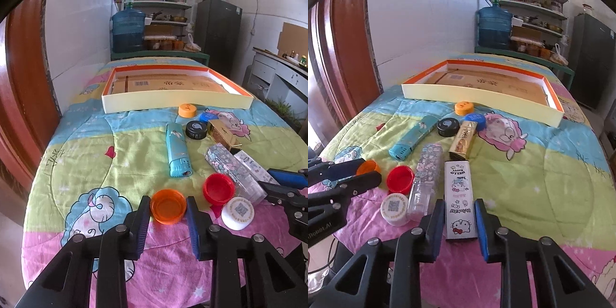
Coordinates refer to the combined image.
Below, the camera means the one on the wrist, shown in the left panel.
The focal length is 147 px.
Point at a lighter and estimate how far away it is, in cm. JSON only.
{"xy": [178, 149], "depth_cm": 16.2}
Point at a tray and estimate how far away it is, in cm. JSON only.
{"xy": [177, 104], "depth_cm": 24.1}
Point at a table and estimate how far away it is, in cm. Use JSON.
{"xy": [82, 152], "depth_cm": 16.0}
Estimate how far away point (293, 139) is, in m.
0.229
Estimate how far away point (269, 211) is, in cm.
12.4
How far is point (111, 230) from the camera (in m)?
0.075
